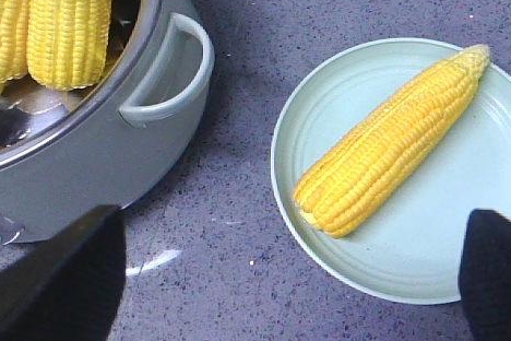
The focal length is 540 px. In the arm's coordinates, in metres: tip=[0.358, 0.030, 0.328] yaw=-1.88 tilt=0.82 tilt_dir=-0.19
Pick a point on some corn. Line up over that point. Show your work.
Corn: pixel (347, 184)
Going straight down, the gripper lands at: (335, 332)
Offset right in the image ≈ 0.011 m
Offset up in the image ≈ 0.085 m
Image right, in the arm's axes = (cos(yaw), sin(yaw)) = (cos(-1.88), sin(-1.88)) = (-0.304, -0.953)
Image up, in the arm's axes = (-sin(yaw), cos(yaw)) = (0.953, -0.304)
Move = offset right * image right + offset up * image up = 0.011 * (-0.304, -0.953) + 0.085 * (0.953, -0.304) = (0.078, -0.036) m
Target = tip + move = (0.358, 0.030) + (0.078, -0.036) = (0.436, -0.006) m
Distance to move = sqrt(0.078^2 + (-0.036)^2) = 0.086 m
Lined up before the move (within 0.02 m)? 0.086 >= 0.02, so no
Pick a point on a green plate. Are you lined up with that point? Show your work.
Green plate: pixel (496, 161)
Going straight down, the gripper lands at: (335, 332)
Offset right in the image ≈ 0.116 m
Offset up in the image ≈ 0.114 m
Image right, in the arm's axes = (cos(yaw), sin(yaw)) = (cos(-1.88), sin(-1.88)) = (-0.304, -0.953)
Image up, in the arm's axes = (-sin(yaw), cos(yaw)) = (0.953, -0.304)
Move = offset right * image right + offset up * image up = 0.116 * (-0.304, -0.953) + 0.114 * (0.953, -0.304) = (0.073, -0.145) m
Target = tip + move = (0.358, 0.030) + (0.073, -0.145) = (0.431, -0.115) m
Distance to move = sqrt(0.073^2 + (-0.145)^2) = 0.162 m
Lined up (within 0.02 m)? 0.162 >= 0.02, so no
